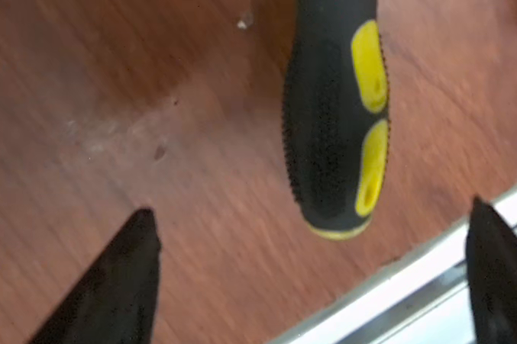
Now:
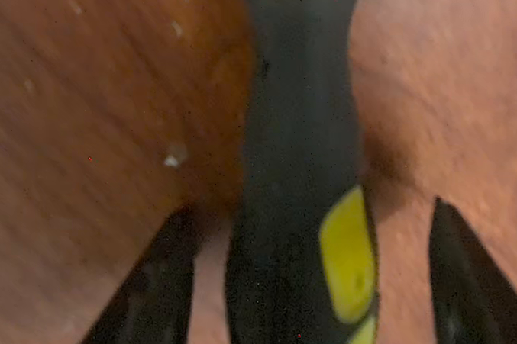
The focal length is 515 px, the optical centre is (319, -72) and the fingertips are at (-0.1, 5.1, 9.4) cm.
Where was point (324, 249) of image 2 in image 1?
[354, 56]
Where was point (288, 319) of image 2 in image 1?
[330, 102]
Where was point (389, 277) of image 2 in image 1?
[396, 141]
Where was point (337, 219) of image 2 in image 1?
[362, 38]
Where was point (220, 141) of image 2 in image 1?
[276, 10]
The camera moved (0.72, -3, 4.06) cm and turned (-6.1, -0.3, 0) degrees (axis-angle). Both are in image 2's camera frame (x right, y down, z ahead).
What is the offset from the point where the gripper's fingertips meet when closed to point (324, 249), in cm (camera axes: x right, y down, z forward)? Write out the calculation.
Same point in image 1: (354, 56)
Lens distortion: small
Without the rotation = (354, 56) rotated by (6.1, 0.3, 0) degrees = (356, -1)
Shift in y = -1 - 249 = -250 px
Pixels from centre = -1 - (-72) = 71 px
Depth = (focal length · move down - pixels from centre · move ahead) / shift = (515 · (-3) - 71 · 4.06) / (-250) = (-1545 - 288.26) / (-250) = -1833.26 / (-250) = 7.3 cm
Right of the camera ≈ 0.1 cm
Down from the camera ≈ 4.3 cm
From the fingertips = (right, down, depth) - fingertips = (0.1, 4.3, 7.3) - (-0.1, 5.1, 9.4) = (0.2, -0.8, -2.1) cm
Between the fingers? maybe
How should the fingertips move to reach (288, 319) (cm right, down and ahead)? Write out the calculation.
Same point in image 1: (330, 102)
Lens distortion: small
Without the rotation = (330, 102) rotated by (6.1, 0.3, 0) degrees = (332, 43)
Shift in y = 43 - 319 = -276 px
Pixels from centre = 43 - (-72) = 115 px
Depth = (focal length · move down - pixels from centre · move ahead) / shift = (515 · (-3) - 115 · 4.06) / (-276) = (-1545 - 466.9) / (-276) = -2011.9 / (-276) = 7.3 cm
Right of the camera ≈ -0.4 cm
Down from the camera ≈ 5.2 cm
From the fingertips = (right, down, depth) - fingertips = (-0.4, 5.2, 7.3) - (-0.1, 5.1, 9.4) = (-0.3, 0.1, -2.1) cm
Between the fingers? yes
